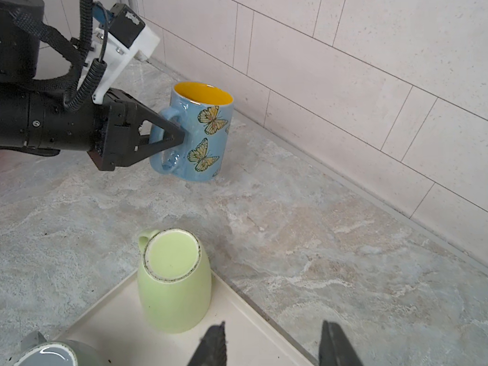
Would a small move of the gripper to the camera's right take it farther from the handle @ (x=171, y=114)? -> Yes.
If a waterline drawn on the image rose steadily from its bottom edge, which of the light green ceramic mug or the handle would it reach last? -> The handle.
